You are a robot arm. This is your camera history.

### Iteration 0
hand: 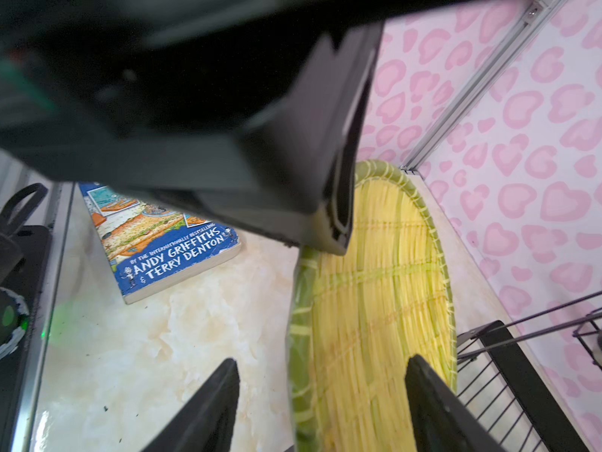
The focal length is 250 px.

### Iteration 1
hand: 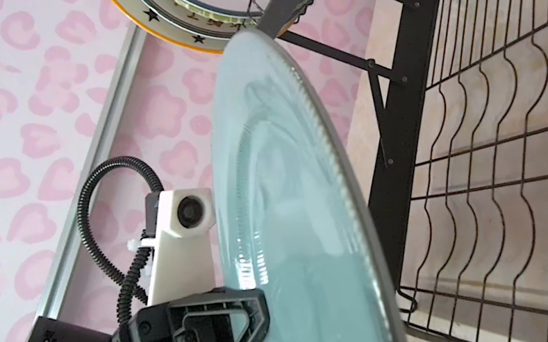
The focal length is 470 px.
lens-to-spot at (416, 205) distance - 20 inches
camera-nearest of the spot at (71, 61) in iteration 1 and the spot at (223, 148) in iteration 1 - The spot at (223, 148) in iteration 1
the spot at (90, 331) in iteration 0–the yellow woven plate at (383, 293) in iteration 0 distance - 11 inches
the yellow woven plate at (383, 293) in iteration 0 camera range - 6 inches
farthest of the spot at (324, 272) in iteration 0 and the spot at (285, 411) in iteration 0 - The spot at (285, 411) in iteration 0
